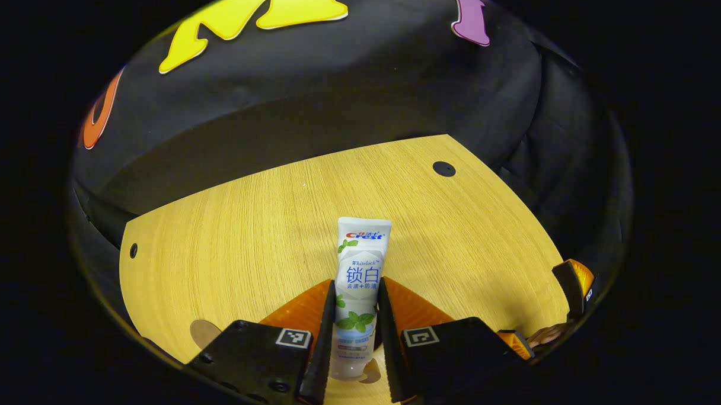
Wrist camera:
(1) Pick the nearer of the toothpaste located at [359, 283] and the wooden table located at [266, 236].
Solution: the toothpaste
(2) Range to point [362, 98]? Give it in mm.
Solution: approx. 319 mm
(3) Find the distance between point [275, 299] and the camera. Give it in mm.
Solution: approx. 201 mm
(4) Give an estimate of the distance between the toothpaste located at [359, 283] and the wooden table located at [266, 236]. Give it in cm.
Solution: approx. 21 cm
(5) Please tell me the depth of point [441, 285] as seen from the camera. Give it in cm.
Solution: approx. 22 cm
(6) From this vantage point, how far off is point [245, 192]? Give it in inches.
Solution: approx. 13 in
